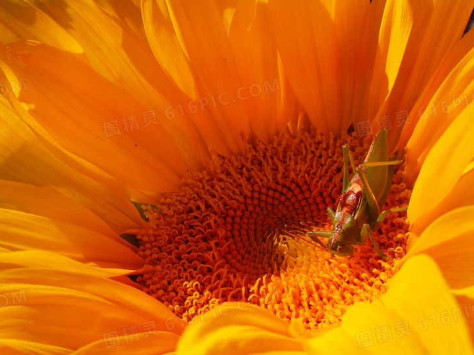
- estimated depth of the green grasshopper @ (360, 201) (cm): 15.2
- camera range to the flower center disc @ (266, 235) (cm): 17.8
- physical length of the flower center disc @ (266, 235) (cm): 7.5
